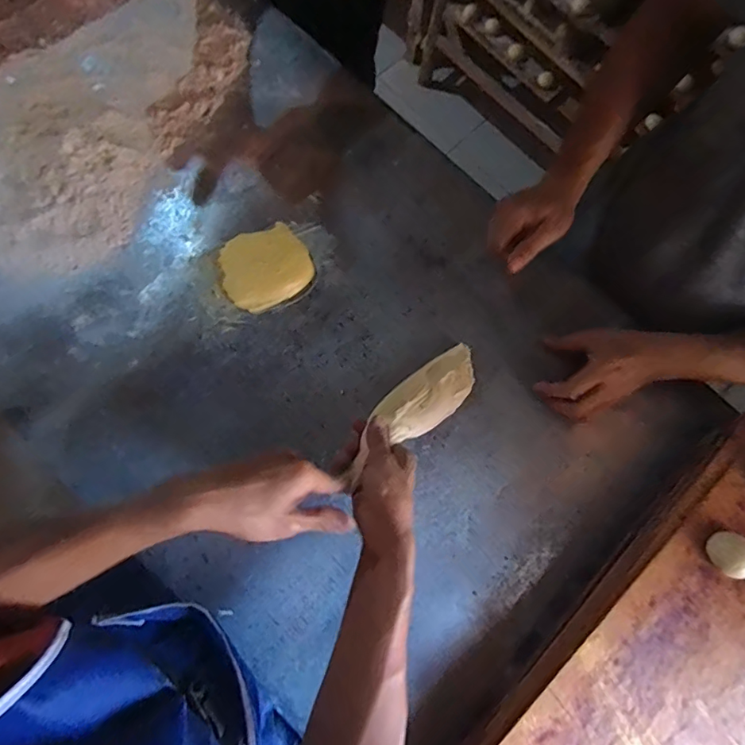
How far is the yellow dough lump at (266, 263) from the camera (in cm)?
60.0
